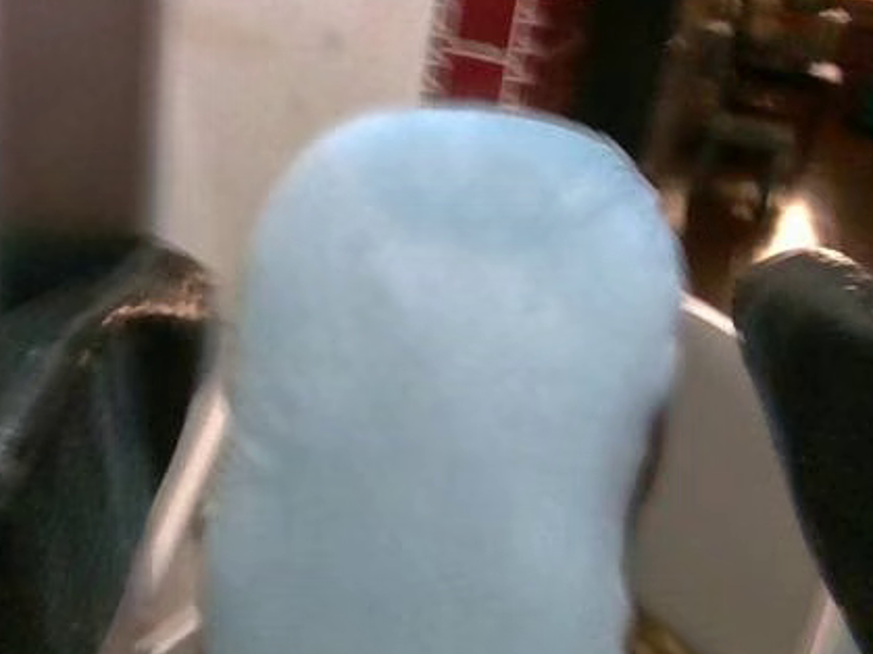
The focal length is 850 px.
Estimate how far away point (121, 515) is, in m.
0.076
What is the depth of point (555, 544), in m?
0.434
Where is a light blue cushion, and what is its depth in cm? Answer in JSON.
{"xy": [444, 405], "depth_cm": 46.1}
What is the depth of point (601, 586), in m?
0.433
